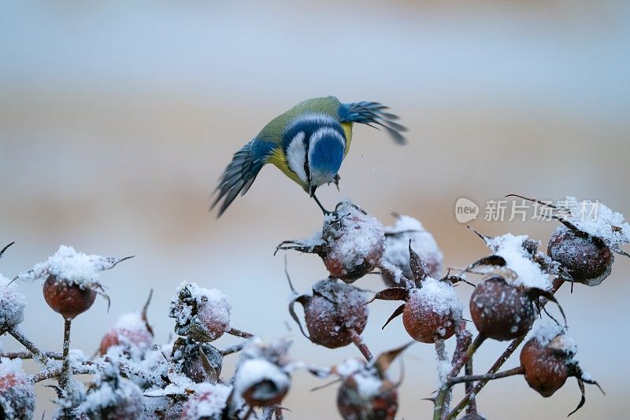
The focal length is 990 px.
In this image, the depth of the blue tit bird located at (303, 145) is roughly 427 mm.
